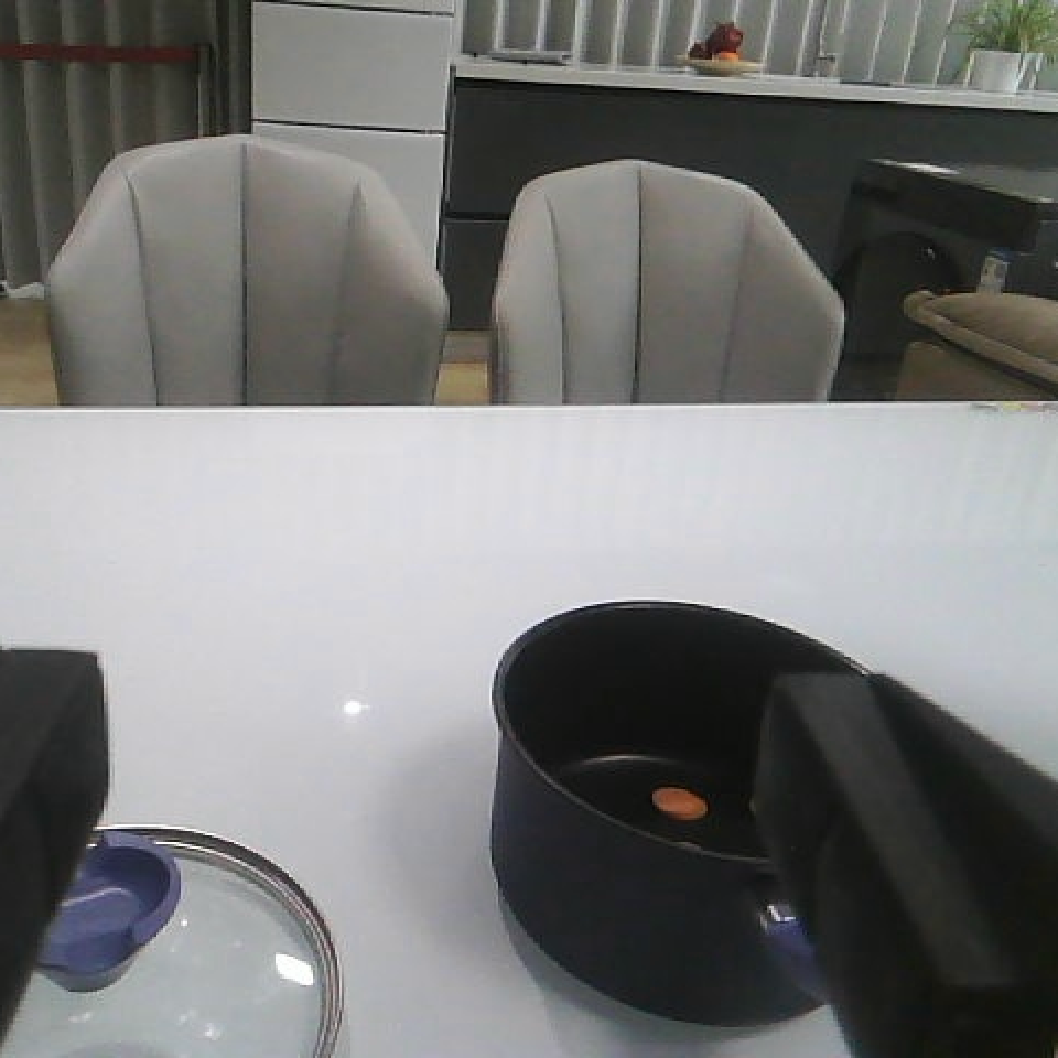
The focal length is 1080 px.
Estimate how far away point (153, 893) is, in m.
0.373
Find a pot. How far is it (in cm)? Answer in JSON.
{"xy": [627, 704], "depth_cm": 52.0}
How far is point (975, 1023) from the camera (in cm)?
7.1
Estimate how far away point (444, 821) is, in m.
0.487
